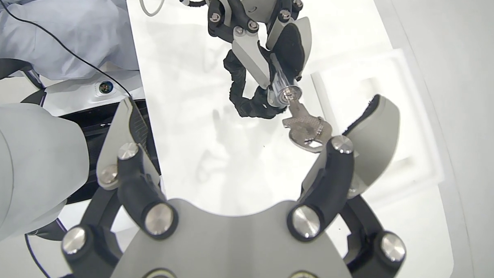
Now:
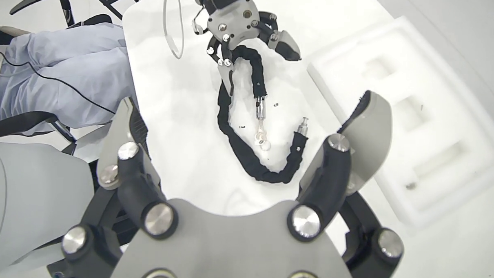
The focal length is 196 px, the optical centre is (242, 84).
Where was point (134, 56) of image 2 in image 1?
[136, 19]
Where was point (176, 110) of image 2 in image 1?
[181, 88]
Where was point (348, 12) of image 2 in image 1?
[357, 27]
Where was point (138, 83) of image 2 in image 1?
[140, 51]
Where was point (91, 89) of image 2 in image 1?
[74, 40]
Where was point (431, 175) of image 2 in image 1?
[383, 176]
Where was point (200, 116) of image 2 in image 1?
[206, 98]
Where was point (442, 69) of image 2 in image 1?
[415, 100]
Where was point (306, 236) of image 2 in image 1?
on the gripper
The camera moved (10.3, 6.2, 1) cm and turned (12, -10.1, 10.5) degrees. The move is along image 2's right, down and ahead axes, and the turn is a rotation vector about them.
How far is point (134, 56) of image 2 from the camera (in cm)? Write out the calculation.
Match in image 1: (136, 19)
Lens distortion: small
With the camera's turn undone = (136, 19) rotated by (-12, 10.1, -10.5) degrees = (175, 80)
Disparity in x = 175 − 134 = 41 px
Pixels from centre = 175 − 242 = -67 px
Depth = (focal length × move right − pixels from centre × move ahead) ÷ disparity = (196 × 10.3 − (-67) × 1) ÷ 41 = (2018.8 − (-67)) ÷ 41 = 2085.8 ÷ 41 = 50.9 cm
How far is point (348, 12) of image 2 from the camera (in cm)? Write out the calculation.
Match in image 1: (357, 27)
Lens distortion: small
With the camera's turn undone = (357, 27) rotated by (-12, 10.1, -10.5) degrees = (391, 41)
Disparity in x = 391 − 348 = 43 px
Pixels from centre = 391 − 242 = 149 px
Depth = (focal length × move right − pixels from centre × move ahead) ÷ disparity = (196 × 10.3 − 149 × 1) ÷ 43 = (2018.8 − 149) ÷ 43 = 1869.8 ÷ 43 = 43.5 cm
